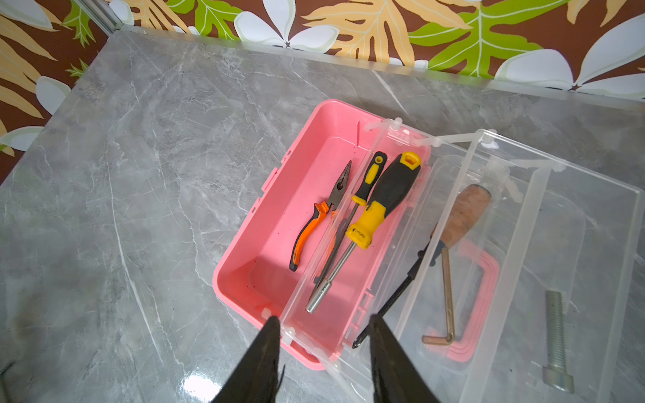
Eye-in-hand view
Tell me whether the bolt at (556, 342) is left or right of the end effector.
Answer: Right
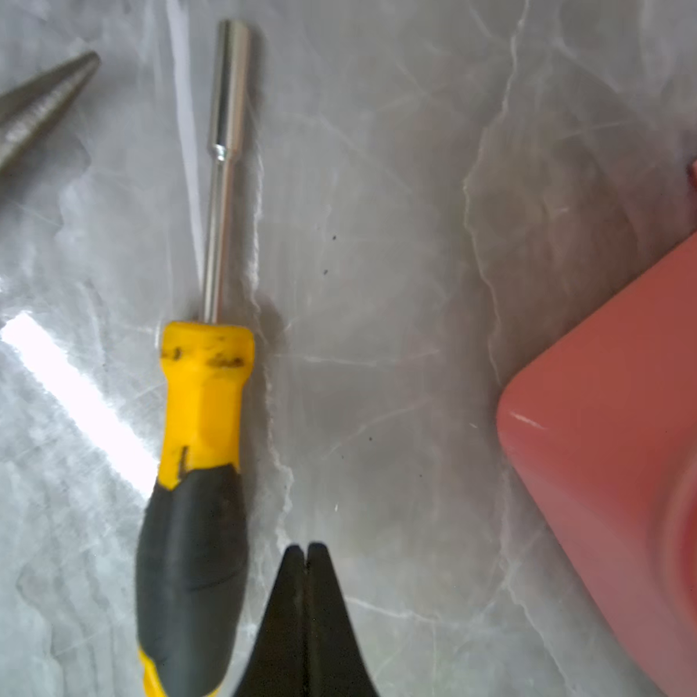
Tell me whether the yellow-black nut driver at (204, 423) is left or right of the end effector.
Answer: Left
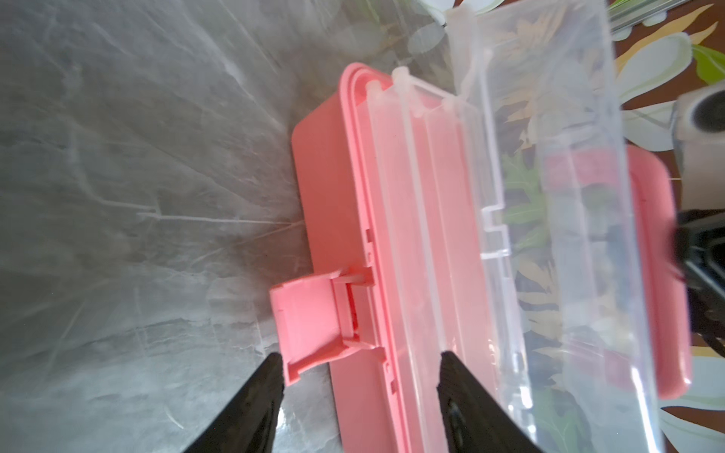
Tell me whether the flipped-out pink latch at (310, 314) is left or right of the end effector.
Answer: Left
